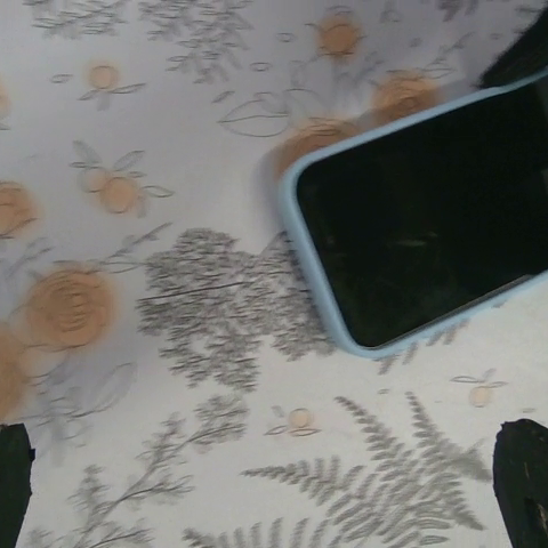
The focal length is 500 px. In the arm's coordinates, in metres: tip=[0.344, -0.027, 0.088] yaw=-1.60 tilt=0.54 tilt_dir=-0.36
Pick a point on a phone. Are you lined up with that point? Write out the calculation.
Phone: at (435, 214)
Spot straight below the gripper: (217, 386)
Gap right in the image ≈ 0.079 m
Gap up in the image ≈ 0.061 m
Image right, in the arm's axes = (cos(yaw), sin(yaw)) = (cos(-1.60), sin(-1.60)) = (-0.029, -1.000)
Image up, in the arm's axes = (-sin(yaw), cos(yaw)) = (1.000, -0.029)
Move = gap right · image right + gap up · image up = 0.079 · (-0.029, -1.000) + 0.061 · (1.000, -0.029) = (0.059, -0.081) m
Goal = tip + move = (0.344, -0.027) + (0.059, -0.081) = (0.403, -0.108) m
Distance to move = √(0.059² + (-0.081)²) = 0.100 m
Lined up (within 0.02 m)? 0.100 ≥ 0.02, so no
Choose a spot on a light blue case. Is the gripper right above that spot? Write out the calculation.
Light blue case: at (314, 274)
Spot straight below the gripper: (217, 386)
Gap right in the image ≈ 0.033 m
Gap up in the image ≈ 0.039 m
Image right, in the arm's axes = (cos(yaw), sin(yaw)) = (cos(-1.60), sin(-1.60)) = (-0.029, -1.000)
Image up, in the arm's axes = (-sin(yaw), cos(yaw)) = (1.000, -0.029)
Move = gap right · image right + gap up · image up = 0.033 · (-0.029, -1.000) + 0.039 · (1.000, -0.029) = (0.038, -0.034) m
Goal = tip + move = (0.344, -0.027) + (0.038, -0.034) = (0.382, -0.061) m
Distance to move = √(0.038² + (-0.034)²) = 0.051 m
Lined up (within 0.02 m)? 0.051 ≥ 0.02, so no
